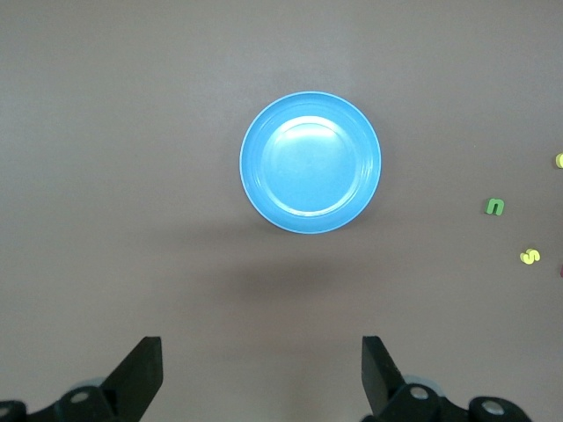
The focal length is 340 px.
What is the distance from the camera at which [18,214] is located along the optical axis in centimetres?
51.0

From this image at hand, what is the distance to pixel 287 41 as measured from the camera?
46.8 centimetres

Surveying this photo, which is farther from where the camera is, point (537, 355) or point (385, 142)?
point (537, 355)

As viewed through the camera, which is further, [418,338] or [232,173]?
[418,338]

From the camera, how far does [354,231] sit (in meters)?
0.519

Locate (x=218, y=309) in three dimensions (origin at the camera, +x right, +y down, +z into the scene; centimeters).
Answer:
(-10.4, 15.1, 54.1)

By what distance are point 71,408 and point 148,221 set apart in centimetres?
44.2

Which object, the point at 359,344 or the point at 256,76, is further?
the point at 359,344

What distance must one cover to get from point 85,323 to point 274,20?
54.2 cm

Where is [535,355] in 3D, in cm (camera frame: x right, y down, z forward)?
(41.6, 23.4, 56.1)

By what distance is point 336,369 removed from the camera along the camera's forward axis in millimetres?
562

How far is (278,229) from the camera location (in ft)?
1.697

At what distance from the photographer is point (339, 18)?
0.463 m

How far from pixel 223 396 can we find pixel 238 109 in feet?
1.530

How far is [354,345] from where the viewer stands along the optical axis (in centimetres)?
55.4

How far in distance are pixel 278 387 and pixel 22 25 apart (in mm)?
655

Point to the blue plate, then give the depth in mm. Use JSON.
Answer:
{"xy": [310, 162], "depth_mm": 494}

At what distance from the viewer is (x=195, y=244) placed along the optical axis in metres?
0.521
